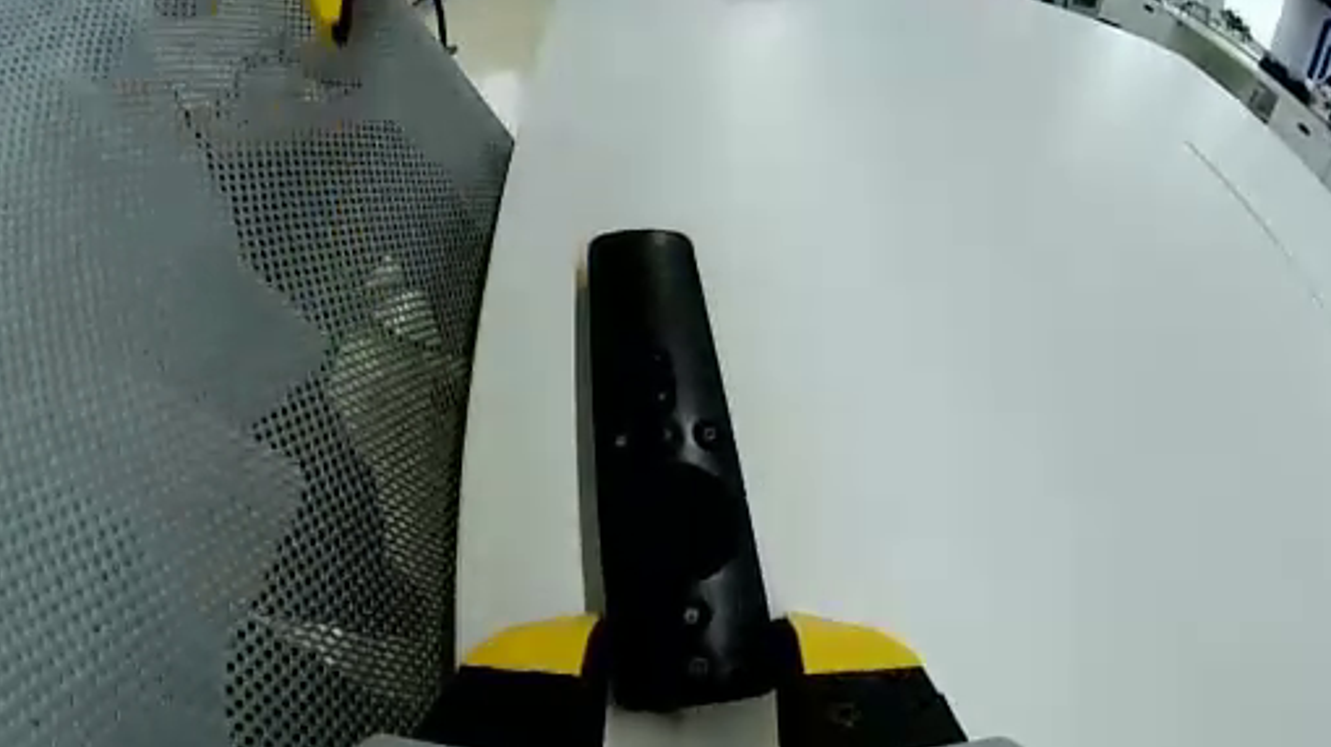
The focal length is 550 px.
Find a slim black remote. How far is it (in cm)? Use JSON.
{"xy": [687, 620], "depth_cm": 11.2}
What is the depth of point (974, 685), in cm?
11.3
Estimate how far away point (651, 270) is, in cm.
17.6
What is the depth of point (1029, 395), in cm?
16.8
